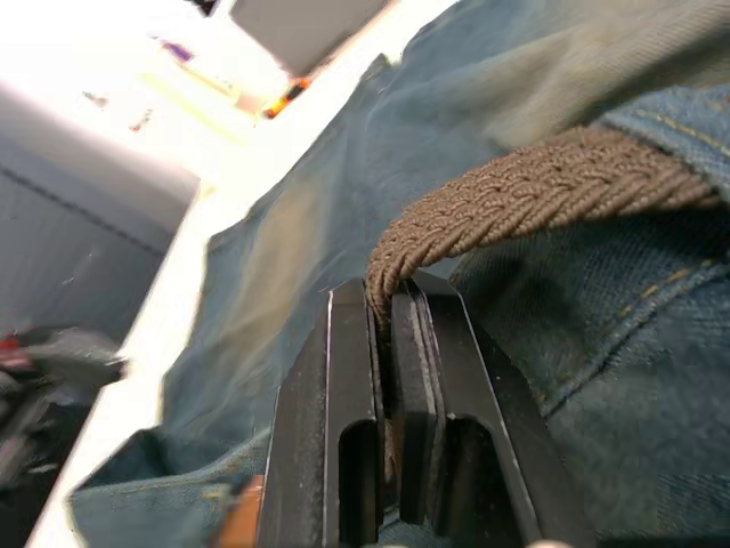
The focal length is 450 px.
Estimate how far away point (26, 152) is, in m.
0.853
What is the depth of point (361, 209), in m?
0.270
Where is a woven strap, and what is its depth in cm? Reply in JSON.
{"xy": [536, 188], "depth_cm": 6.5}
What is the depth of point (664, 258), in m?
0.071
